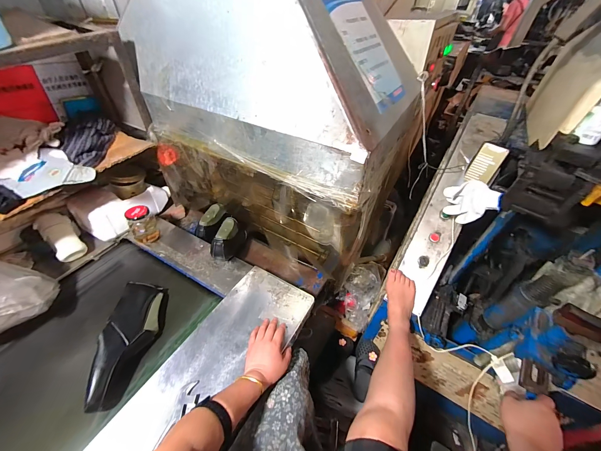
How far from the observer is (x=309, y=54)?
1.660ft

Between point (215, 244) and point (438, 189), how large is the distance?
0.791m

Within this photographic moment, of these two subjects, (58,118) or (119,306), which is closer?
(119,306)

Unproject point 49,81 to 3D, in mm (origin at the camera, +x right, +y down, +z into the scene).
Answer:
(-752, -432, 767)

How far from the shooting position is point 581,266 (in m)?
0.569

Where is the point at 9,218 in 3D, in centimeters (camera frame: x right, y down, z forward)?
(-68.4, -1.6, 60.2)

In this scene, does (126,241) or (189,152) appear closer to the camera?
(189,152)

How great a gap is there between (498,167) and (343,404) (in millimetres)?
1041

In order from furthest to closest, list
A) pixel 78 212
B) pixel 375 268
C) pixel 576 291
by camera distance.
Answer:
pixel 375 268 → pixel 78 212 → pixel 576 291

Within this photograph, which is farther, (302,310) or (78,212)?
(78,212)

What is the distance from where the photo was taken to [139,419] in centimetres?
53.0

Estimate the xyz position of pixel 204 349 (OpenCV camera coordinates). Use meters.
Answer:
(-0.235, 0.305, 0.628)

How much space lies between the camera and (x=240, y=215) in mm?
1114

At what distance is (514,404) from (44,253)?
1.297 metres

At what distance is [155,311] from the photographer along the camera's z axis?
0.684m

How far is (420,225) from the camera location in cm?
91.8

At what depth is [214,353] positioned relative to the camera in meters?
0.627

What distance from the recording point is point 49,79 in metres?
0.765

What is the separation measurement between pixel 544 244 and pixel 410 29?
85.4cm

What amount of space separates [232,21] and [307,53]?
0.198 meters

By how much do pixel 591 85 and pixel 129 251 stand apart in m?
1.322

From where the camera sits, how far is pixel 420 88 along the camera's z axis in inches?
30.88

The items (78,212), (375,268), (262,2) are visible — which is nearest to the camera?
(262,2)
